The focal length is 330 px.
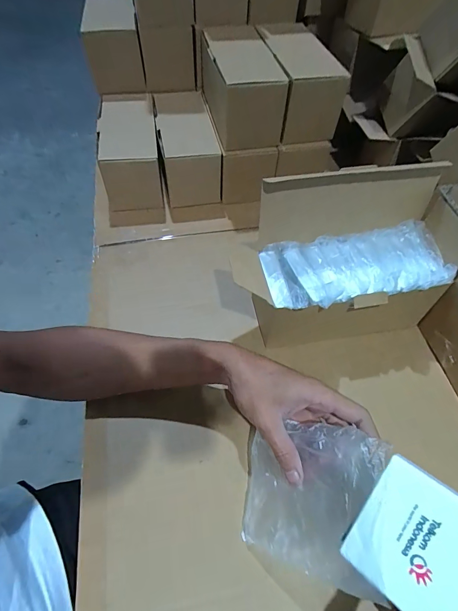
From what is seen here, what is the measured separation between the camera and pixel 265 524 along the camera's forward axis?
1.004 feet

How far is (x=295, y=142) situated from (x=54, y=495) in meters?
0.64

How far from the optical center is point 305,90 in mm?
488

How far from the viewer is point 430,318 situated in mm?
429

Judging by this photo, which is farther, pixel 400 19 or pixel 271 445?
pixel 400 19

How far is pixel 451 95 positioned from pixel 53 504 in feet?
2.52

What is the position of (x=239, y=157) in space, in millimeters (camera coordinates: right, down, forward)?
(16, -239, 534)

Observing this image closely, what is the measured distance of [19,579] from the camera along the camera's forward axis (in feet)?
1.07

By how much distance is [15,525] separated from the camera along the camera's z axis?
37.7cm

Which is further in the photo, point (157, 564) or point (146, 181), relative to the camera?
point (146, 181)

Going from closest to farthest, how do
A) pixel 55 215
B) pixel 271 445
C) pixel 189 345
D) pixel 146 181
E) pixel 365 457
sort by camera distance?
pixel 365 457 → pixel 271 445 → pixel 189 345 → pixel 146 181 → pixel 55 215

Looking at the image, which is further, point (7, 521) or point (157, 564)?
point (7, 521)

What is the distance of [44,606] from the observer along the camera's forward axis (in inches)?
12.51

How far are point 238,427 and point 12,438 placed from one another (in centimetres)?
103.8

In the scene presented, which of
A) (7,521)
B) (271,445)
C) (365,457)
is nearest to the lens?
(365,457)

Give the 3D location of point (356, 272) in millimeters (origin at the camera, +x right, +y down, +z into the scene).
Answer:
(148, -39, 385)

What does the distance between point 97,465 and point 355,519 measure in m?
0.25

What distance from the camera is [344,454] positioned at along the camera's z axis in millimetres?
268

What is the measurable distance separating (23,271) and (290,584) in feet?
5.12

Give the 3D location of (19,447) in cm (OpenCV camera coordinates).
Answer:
(-67.6, 45.9, 106.3)

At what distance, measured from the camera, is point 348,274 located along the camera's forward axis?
0.38 metres

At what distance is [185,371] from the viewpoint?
34.1 centimetres

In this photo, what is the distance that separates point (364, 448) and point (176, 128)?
624 mm
